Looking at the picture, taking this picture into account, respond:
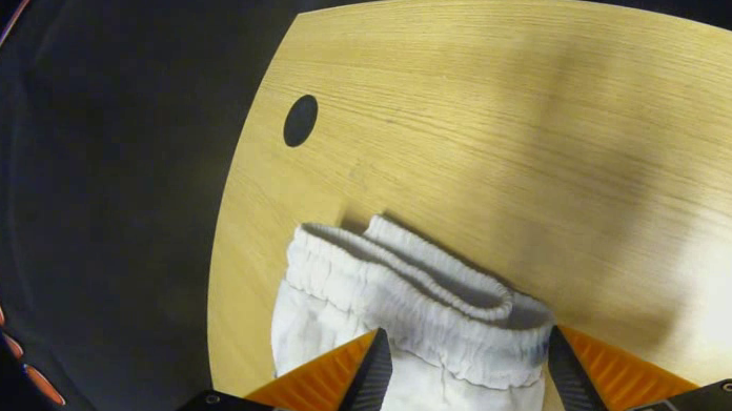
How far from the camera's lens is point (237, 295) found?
37.9 centimetres

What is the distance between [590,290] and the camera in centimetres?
13.7

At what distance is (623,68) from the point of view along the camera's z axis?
0.132 meters

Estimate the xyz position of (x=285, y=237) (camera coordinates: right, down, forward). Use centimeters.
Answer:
(-7.7, 3.3, 31.0)

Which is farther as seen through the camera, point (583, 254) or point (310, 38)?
point (310, 38)

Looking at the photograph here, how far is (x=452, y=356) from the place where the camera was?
143mm

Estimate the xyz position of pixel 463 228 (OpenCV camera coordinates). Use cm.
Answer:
(5.6, 1.6, 19.1)

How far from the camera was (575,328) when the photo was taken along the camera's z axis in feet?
0.455

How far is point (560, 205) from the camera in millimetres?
153

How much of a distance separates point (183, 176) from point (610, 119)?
0.425 meters

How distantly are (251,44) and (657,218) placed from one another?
17.64 inches

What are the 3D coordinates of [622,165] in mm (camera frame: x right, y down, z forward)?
(126, -23, 132)

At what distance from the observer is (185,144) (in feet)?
1.176

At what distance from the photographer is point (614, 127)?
0.135 m

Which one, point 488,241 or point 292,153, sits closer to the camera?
point 488,241

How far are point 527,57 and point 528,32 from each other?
25 mm

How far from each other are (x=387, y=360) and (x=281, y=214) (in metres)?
0.211

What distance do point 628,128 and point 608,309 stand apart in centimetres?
10.9

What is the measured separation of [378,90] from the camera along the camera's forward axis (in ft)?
0.838

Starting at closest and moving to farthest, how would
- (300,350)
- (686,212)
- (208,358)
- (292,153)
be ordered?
(686,212), (300,350), (292,153), (208,358)

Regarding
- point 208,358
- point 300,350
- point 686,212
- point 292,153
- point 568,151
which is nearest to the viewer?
point 686,212

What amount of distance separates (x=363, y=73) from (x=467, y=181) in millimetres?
153

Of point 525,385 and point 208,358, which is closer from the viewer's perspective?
point 525,385
